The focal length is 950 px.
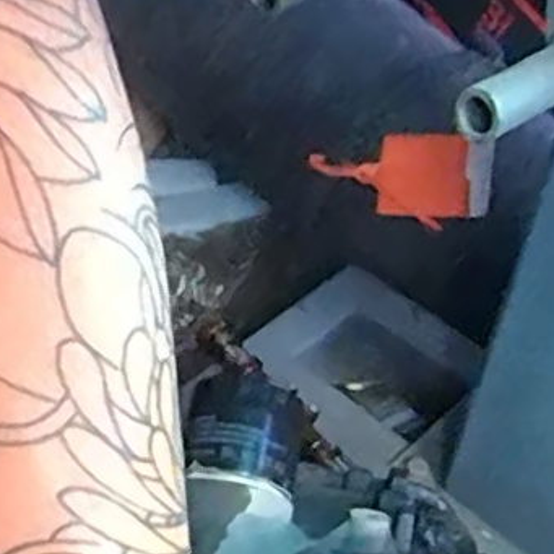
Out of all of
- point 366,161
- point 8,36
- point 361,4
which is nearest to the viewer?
point 8,36

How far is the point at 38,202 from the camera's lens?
18.5 cm

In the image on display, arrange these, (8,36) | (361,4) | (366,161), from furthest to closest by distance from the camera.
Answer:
(361,4) → (366,161) → (8,36)

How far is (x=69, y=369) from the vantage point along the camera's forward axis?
18.8 centimetres

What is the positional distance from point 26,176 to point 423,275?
2.636ft

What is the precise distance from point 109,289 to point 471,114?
0.199 m

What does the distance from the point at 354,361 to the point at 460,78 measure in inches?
12.17

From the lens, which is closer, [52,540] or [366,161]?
[52,540]

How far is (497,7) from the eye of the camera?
4.203 ft

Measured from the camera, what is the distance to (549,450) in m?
0.672

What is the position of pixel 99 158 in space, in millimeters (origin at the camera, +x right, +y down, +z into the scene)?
(-35, -23, 192)

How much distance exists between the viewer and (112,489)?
193 millimetres

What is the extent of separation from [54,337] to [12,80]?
4.8 centimetres

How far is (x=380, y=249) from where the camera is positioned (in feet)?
3.191

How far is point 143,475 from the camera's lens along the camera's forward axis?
0.198 metres

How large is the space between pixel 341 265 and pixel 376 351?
94 millimetres

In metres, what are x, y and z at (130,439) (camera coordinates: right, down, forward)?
(-0.031, 0.034, 0.196)

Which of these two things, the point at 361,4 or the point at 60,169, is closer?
the point at 60,169

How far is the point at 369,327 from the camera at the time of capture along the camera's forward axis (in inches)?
37.93

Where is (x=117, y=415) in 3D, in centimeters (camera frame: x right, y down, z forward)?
(-3.3, 2.8, 19.4)

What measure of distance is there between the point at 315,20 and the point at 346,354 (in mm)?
358

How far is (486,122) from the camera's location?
0.353 meters

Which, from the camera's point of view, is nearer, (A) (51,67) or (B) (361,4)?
(A) (51,67)
